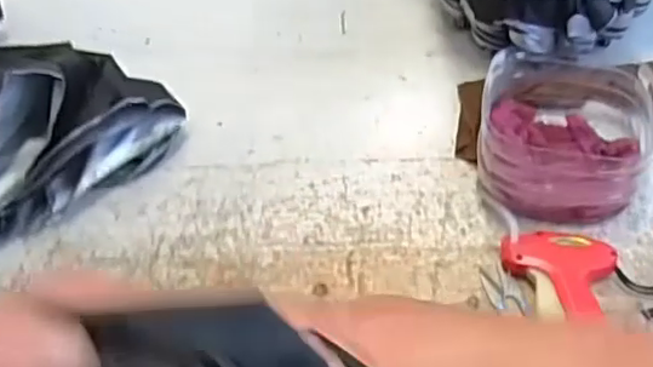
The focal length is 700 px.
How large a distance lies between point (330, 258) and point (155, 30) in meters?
0.408

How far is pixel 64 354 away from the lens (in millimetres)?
114

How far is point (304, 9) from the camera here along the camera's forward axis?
0.883 m

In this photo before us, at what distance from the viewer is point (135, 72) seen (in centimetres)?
83.7

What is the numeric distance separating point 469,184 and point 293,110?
0.211 m

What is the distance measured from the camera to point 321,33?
848mm

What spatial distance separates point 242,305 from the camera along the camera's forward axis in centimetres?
13.4

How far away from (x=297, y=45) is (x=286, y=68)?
0.043m

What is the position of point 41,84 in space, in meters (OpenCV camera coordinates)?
(-0.235, -0.087, 0.667)

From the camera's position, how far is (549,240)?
59.2cm

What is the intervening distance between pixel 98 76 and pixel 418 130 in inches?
12.20

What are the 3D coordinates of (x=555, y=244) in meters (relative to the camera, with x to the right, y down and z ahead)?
(0.200, 0.053, 0.585)

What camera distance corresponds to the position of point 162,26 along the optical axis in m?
0.899

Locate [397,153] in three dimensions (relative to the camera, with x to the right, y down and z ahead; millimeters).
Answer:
(75, -31, 707)

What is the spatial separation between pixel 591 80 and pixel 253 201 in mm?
359

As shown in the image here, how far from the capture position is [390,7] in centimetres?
85.5

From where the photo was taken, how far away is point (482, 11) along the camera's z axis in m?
0.693
